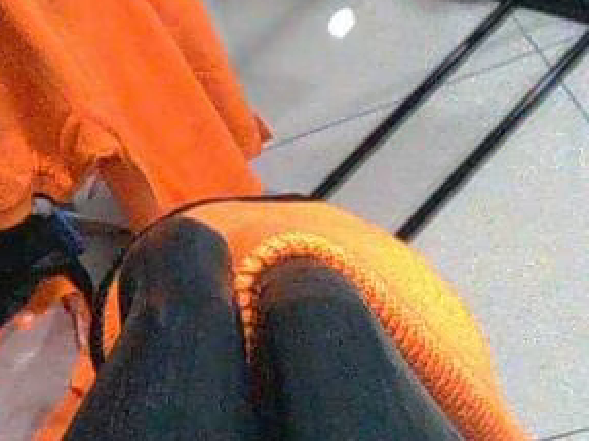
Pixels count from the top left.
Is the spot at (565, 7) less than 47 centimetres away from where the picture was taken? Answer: no
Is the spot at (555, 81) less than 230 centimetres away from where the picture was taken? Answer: yes
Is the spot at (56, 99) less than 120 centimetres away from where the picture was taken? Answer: yes
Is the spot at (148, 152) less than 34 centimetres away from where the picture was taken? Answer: no
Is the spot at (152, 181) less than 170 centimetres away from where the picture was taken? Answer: yes
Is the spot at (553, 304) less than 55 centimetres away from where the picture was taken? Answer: no
